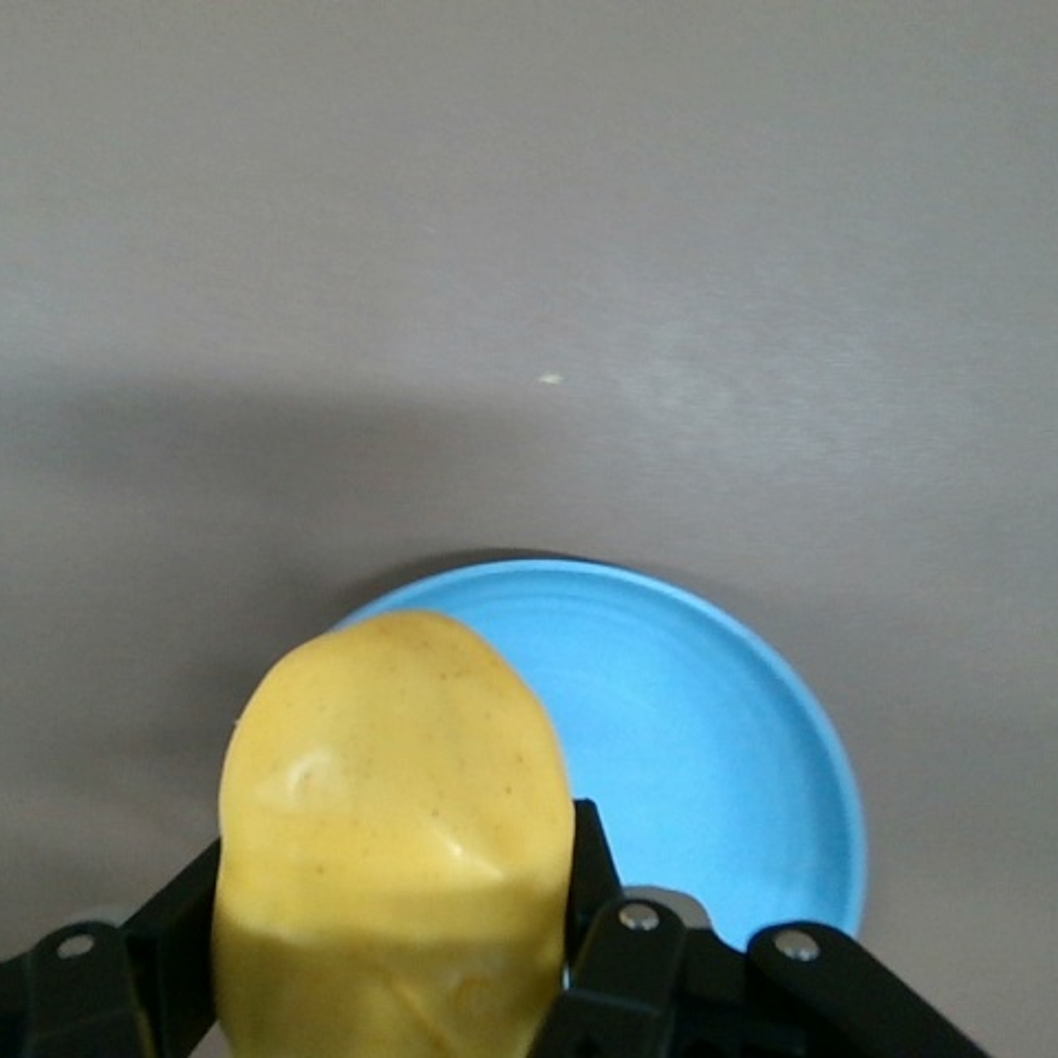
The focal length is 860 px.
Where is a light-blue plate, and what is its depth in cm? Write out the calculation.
Location: (706, 750)
Opposite edges: (479, 564), (859, 914)
Apparent size = √((859 - 479)² + (914 - 564)²) = 517 px
True size ≈ 15.4 cm
Distance from the camera = focal length · true size / apparent size = 860 · 15.4 / 517 = 25.6 cm
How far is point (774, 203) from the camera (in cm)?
25.3
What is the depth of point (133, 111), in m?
0.260
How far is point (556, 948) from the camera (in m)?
0.122
